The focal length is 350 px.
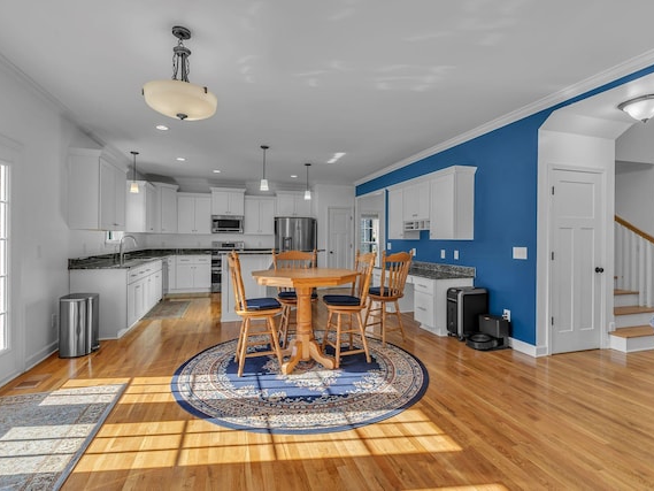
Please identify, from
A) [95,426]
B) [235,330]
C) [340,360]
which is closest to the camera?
[95,426]

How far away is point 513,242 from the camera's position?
396 cm

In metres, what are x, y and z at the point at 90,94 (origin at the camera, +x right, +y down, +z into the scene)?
(-2.30, -1.46, 3.43)

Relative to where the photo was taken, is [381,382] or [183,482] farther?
[381,382]

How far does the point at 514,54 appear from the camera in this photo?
2.64 m

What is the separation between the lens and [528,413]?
2.44 metres

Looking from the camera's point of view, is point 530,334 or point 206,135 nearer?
point 530,334

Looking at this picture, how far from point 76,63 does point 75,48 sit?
28cm

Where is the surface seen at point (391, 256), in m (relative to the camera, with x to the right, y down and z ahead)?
(0.73, 0.13, 3.98)

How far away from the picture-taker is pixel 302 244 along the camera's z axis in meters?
8.09

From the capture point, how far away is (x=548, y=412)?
8.08ft

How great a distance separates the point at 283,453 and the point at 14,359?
8.83 feet

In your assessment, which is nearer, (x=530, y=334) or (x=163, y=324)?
(x=530, y=334)

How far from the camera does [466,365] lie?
338 centimetres

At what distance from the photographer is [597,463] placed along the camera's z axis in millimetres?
1904

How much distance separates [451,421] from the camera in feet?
7.65

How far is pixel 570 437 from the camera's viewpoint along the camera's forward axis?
215cm

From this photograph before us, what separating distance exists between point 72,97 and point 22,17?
1376 mm

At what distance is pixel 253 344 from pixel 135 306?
2.38 m

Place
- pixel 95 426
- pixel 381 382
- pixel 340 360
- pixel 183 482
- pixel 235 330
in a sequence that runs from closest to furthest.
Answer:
pixel 183 482 < pixel 95 426 < pixel 381 382 < pixel 340 360 < pixel 235 330

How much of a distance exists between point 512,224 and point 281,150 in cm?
341

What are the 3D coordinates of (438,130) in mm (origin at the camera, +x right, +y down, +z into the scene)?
(1417, -1462, 4483)

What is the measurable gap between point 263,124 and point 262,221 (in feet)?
13.8
